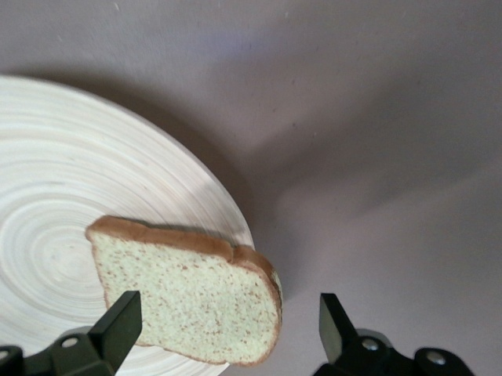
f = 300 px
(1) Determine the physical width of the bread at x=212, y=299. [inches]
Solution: 5.5 in
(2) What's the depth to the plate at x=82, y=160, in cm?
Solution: 19.8 cm
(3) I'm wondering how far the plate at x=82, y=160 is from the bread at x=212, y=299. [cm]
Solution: 12.8 cm
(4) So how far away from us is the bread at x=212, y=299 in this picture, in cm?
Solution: 21.0 cm
